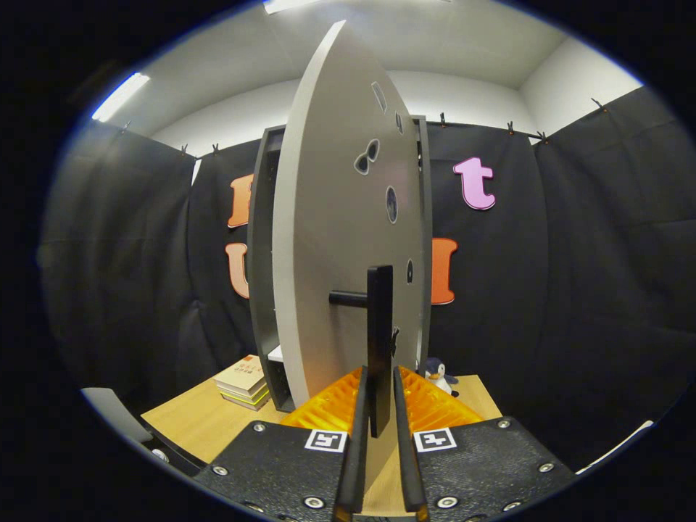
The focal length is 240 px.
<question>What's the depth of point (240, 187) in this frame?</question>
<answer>1105 mm</answer>
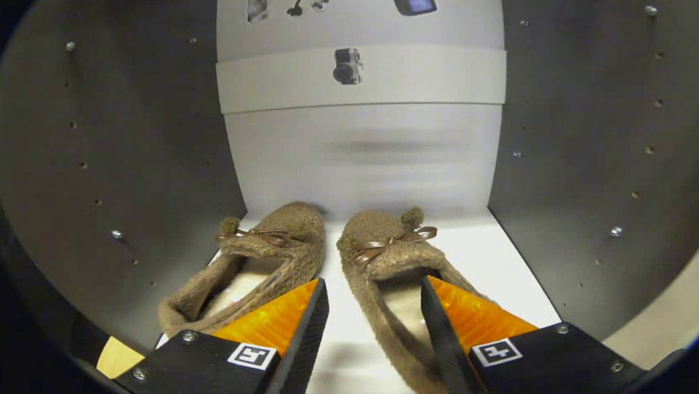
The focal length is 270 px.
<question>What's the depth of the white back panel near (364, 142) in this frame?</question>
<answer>315 mm</answer>
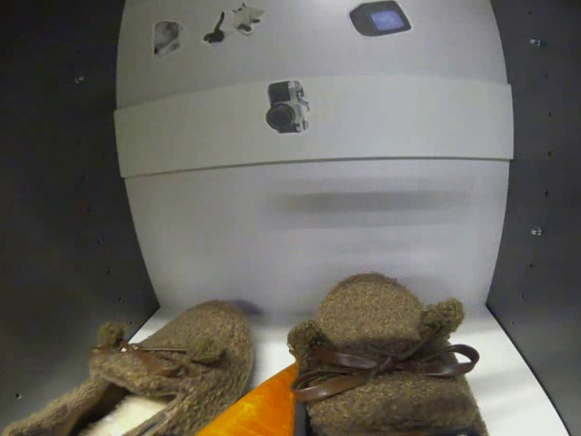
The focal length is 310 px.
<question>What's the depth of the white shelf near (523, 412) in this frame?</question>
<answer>124 mm</answer>
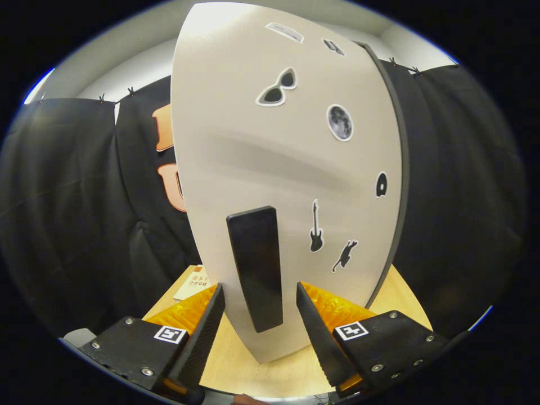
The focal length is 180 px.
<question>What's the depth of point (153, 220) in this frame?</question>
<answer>802 mm</answer>
